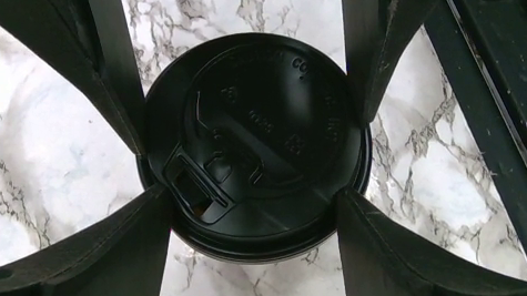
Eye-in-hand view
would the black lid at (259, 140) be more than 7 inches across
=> no
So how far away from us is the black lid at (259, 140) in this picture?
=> 15.3 centimetres
